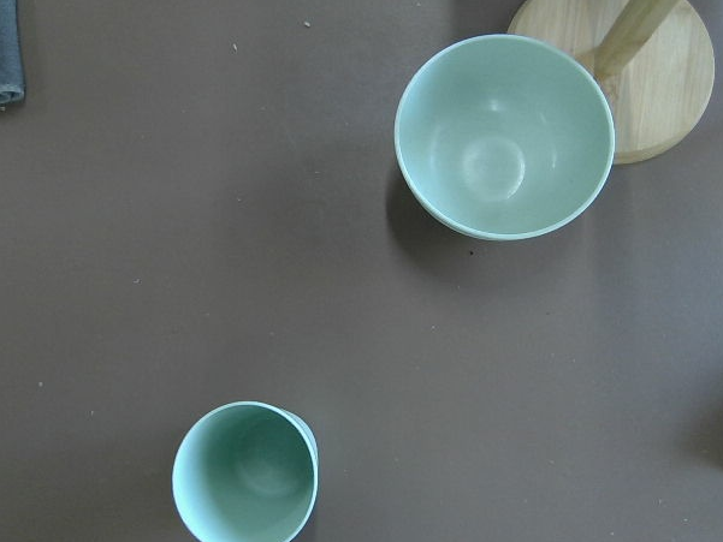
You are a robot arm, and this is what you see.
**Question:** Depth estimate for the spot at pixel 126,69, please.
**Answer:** 42.2 centimeters

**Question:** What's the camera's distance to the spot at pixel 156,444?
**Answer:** 37.2 centimeters

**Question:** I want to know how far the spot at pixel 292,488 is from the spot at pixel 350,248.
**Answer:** 16.5 centimeters

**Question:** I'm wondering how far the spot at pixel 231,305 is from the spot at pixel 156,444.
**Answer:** 10.4 centimeters

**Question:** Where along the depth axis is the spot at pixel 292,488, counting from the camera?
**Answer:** 36.1 centimeters

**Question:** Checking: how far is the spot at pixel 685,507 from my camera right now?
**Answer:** 35.3 centimeters

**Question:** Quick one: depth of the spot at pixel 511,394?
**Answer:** 36.9 centimeters

